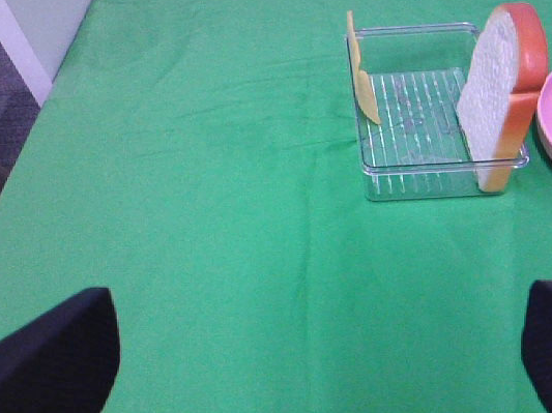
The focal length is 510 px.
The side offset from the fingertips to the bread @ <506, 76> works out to 0.14 m to the right.
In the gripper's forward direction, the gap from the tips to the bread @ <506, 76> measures 0.27 m.
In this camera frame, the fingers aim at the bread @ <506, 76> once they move up.
